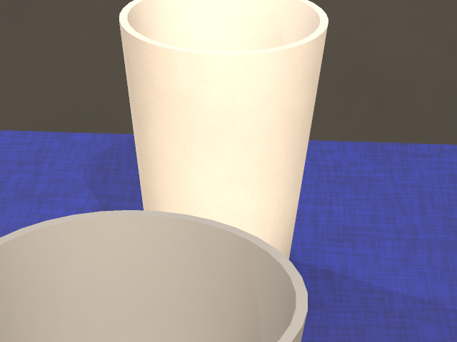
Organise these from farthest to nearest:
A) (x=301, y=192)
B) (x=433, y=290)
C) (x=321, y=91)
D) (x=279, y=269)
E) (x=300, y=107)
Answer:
1. (x=321, y=91)
2. (x=301, y=192)
3. (x=433, y=290)
4. (x=300, y=107)
5. (x=279, y=269)

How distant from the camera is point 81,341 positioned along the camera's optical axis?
0.392 m

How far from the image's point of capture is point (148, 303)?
39.2cm

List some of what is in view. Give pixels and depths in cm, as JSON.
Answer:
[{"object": "cup", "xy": [224, 107], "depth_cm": 47.9}]

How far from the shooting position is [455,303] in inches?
21.00

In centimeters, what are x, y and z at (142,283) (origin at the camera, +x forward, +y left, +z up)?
(39.0, 2.4, -3.2)

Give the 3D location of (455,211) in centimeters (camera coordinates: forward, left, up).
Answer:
(60.3, -10.0, -1.8)

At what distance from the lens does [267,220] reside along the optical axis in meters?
0.511

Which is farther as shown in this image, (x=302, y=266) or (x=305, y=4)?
(x=302, y=266)

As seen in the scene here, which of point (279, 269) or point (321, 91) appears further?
point (321, 91)

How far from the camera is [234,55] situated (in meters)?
0.468

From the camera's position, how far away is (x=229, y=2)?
1.759ft

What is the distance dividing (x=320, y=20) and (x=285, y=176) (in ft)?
0.193

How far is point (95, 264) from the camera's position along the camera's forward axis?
38.7cm

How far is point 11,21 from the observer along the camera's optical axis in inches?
36.38

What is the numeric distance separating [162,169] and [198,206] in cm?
1.9

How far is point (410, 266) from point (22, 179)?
18.4 centimetres

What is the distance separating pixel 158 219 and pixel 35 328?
46 mm
